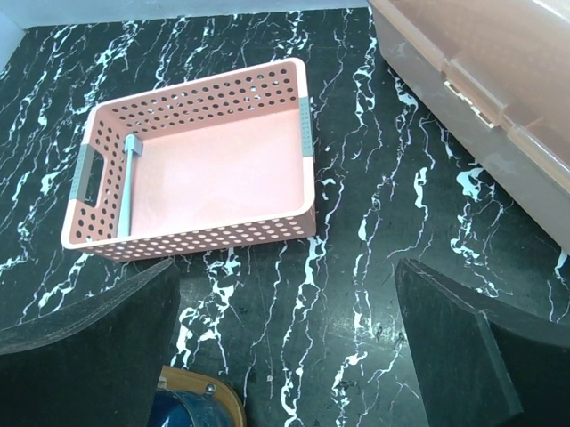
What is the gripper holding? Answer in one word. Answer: Nothing
Along the optical axis, what's the offset from the point at (202, 368) to the point at (156, 147) in centimetres? Answer: 14.9 cm.
which of the slim grey stick seen at (127, 187) and the salmon box seen at (539, 116) does the camera see from farther away Answer: The slim grey stick.
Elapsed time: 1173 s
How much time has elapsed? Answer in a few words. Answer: 1173 s
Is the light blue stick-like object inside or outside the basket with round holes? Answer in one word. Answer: Inside
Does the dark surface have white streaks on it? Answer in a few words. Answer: Yes, it does
